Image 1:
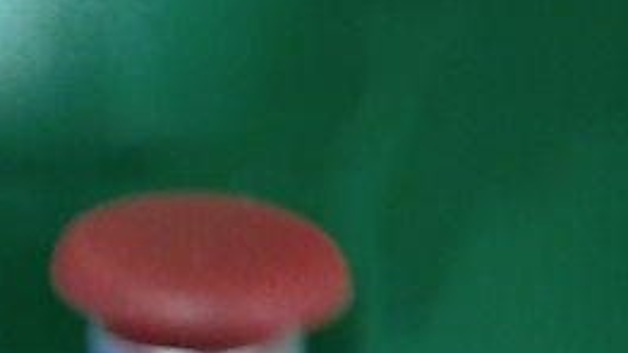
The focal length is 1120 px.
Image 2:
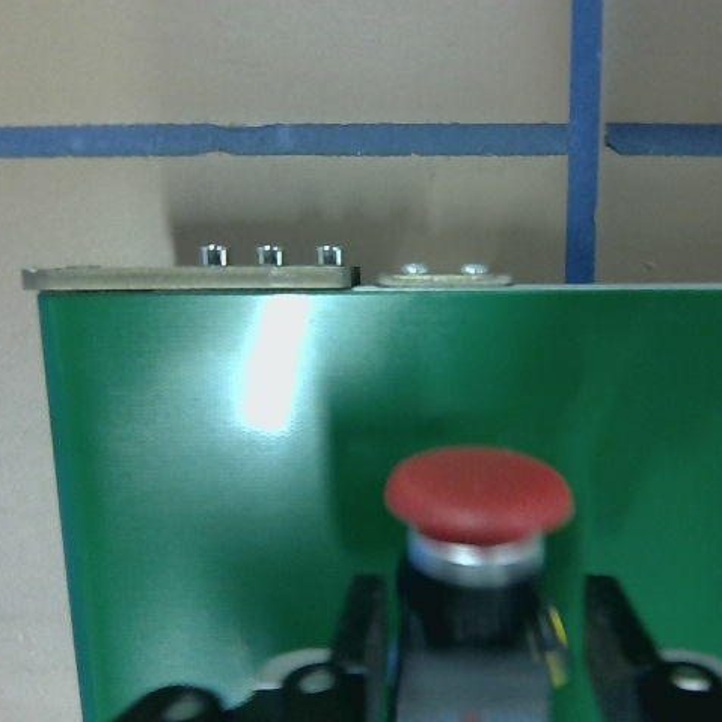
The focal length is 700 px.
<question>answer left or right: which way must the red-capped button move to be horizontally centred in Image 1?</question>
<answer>right</answer>
